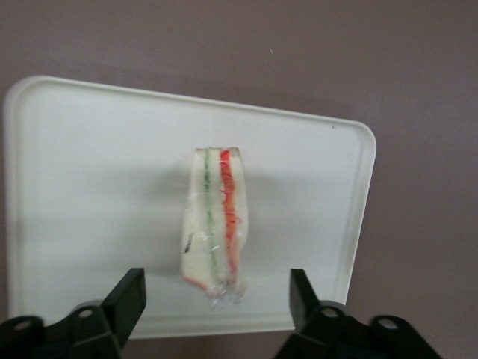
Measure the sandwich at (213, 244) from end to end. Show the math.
True size ≈ 14.1 cm
Edges: (211, 300), (219, 148)
Size in pixels = √((219 − 211)² + (300 − 148)²) = 152 px
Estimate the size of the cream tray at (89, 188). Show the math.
True size ≈ 38.6 cm
Edges: (5, 195), (356, 246)
Size in pixels = √((356 − 5)² + (246 − 195)²) = 355 px
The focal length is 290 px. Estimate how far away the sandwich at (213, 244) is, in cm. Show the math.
Depth = focal length × true size / size in pixels = 290 × 14.1 / 152 = 26.9 cm
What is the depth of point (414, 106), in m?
0.35
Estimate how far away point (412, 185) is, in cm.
37.3
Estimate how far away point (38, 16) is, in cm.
24.8
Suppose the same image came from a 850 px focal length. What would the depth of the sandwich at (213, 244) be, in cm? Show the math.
Depth = focal length × true size / size in pixels = 850 × 14.1 / 152 = 78.8 cm
